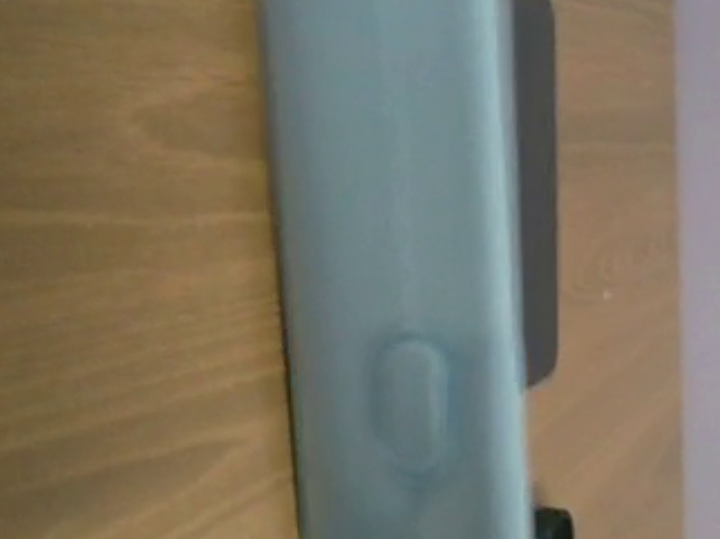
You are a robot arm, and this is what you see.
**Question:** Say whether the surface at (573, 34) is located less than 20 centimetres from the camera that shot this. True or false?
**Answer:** false

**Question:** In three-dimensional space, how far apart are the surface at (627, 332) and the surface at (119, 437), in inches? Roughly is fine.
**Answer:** 14 inches

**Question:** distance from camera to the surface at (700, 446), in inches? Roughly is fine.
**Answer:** 25 inches

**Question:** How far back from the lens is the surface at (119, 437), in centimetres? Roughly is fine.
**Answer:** 17 centimetres

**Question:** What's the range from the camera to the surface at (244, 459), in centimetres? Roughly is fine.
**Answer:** 20 centimetres

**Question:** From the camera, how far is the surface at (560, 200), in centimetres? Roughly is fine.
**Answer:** 38 centimetres

